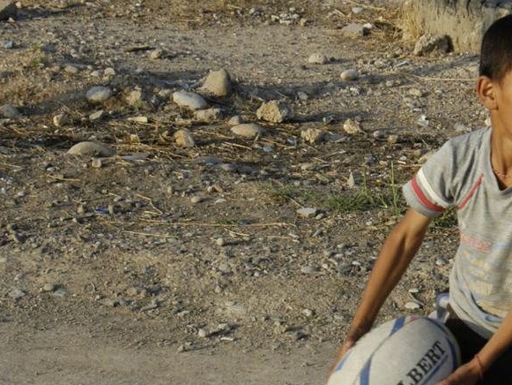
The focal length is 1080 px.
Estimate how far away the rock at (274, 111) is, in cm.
737.9
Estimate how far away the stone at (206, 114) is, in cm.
736.7
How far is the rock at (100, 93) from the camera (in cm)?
756.2
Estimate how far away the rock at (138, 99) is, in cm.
754.1
